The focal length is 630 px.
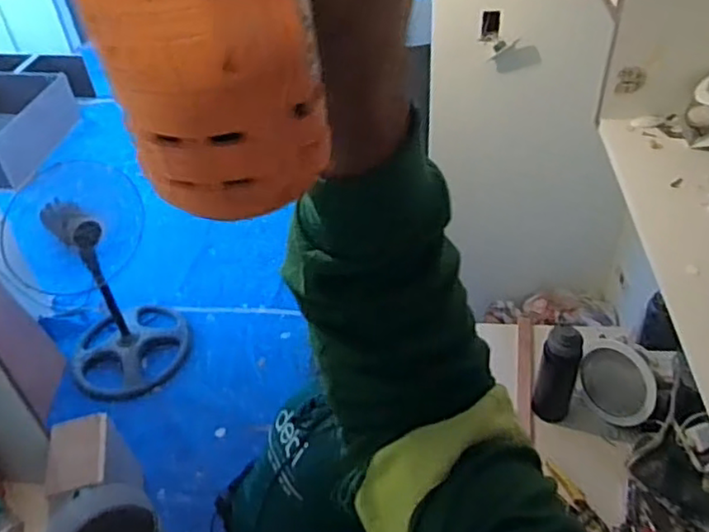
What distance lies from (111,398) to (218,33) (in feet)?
8.989

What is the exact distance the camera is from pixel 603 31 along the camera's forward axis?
1.067 meters

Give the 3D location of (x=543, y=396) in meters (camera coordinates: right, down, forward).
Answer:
(0.415, 0.282, 1.396)

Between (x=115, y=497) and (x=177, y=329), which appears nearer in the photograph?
(x=115, y=497)

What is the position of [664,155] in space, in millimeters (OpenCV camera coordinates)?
(536, -191, 1054)

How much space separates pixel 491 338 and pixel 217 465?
1.312 m

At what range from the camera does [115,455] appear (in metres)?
2.280

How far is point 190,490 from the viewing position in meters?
2.288

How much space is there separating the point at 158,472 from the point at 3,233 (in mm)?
1004

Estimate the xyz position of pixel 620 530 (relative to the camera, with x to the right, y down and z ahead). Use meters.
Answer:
(0.490, 0.481, 1.192)

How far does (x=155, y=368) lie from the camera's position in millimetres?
2684

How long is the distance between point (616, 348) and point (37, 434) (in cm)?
169.0

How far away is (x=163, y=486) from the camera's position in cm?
229.9

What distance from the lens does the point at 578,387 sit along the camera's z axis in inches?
54.61

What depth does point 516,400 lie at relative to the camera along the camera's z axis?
4.759 ft

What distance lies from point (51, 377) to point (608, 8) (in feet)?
8.187

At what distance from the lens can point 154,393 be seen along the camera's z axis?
2.664 m

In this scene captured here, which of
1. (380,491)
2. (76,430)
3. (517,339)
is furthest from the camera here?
(76,430)

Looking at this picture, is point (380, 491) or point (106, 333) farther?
point (106, 333)

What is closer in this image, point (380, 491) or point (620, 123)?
point (380, 491)

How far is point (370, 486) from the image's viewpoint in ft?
1.215

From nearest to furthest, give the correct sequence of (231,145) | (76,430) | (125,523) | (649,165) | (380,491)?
1. (231,145)
2. (380,491)
3. (649,165)
4. (125,523)
5. (76,430)

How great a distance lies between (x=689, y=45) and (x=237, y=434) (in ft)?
6.574
